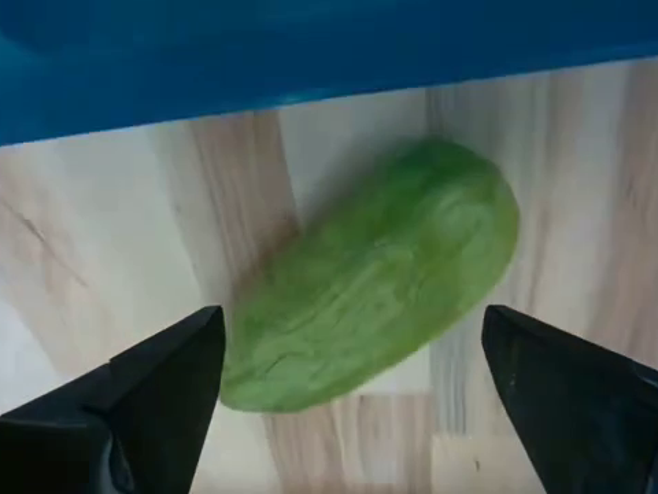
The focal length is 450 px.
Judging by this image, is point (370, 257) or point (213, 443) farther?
point (213, 443)

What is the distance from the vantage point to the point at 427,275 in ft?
0.38

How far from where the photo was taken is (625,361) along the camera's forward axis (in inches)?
3.03

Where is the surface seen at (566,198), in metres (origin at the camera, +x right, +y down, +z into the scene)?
(0.076, -0.016, 0.145)

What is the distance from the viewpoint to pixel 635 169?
0.14m

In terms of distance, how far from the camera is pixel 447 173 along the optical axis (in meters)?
0.12

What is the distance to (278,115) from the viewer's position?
138 mm

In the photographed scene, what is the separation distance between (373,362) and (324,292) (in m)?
0.03

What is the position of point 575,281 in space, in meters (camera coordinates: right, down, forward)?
(0.088, 0.012, 0.161)

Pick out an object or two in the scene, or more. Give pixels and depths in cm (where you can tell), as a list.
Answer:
- worktop [76, 261]: 17.3 cm
- green cucumber [370, 294]: 11.7 cm
- blue tray [213, 55]

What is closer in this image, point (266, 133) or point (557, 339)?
point (557, 339)

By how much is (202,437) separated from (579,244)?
134 millimetres

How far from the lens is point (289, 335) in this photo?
0.13 meters

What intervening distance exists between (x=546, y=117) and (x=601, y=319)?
0.271 feet

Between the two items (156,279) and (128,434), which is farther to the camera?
(156,279)

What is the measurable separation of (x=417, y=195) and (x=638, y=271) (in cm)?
9.7

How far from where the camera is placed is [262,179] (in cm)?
14.9

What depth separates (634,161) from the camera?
0.450ft
